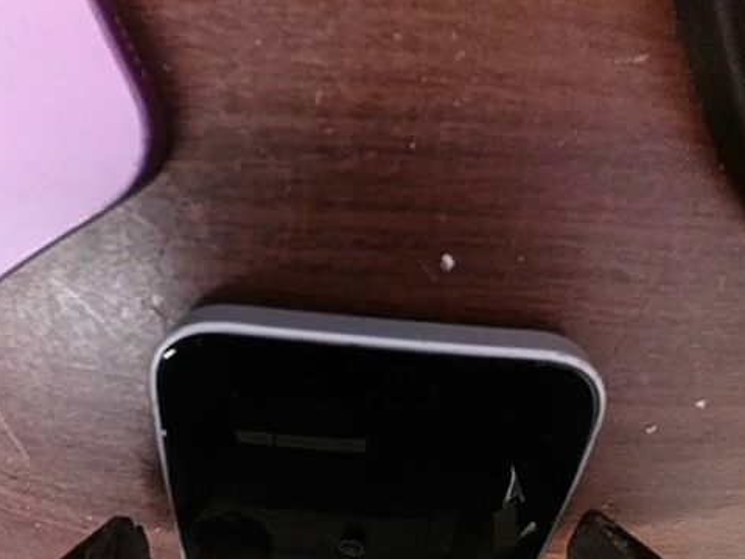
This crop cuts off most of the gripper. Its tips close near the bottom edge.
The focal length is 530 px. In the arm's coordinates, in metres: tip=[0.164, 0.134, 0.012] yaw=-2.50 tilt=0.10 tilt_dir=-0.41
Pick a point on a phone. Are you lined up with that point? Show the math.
Phone: at (374, 474)
Going straight down, the gripper lands at: (356, 549)
Offset right in the image ≈ 0.003 m
Offset up in the image ≈ 0.020 m
Image right, in the arm's axes = (cos(yaw), sin(yaw)) = (cos(-2.50), sin(-2.50)) = (-0.801, -0.598)
Image up, in the arm's axes = (-sin(yaw), cos(yaw)) = (0.598, -0.801)
Move = offset right * image right + offset up * image up = 0.003 * (-0.801, -0.598) + 0.020 * (0.598, -0.801) = (0.010, -0.018) m
New position = tip + move = (0.164, 0.134) + (0.010, -0.018) = (0.174, 0.116) m
Length of the move = sqrt(0.010^2 + (-0.018)^2) = 0.021 m
Lined up (within 0.02 m)? 0.021 >= 0.02, so no
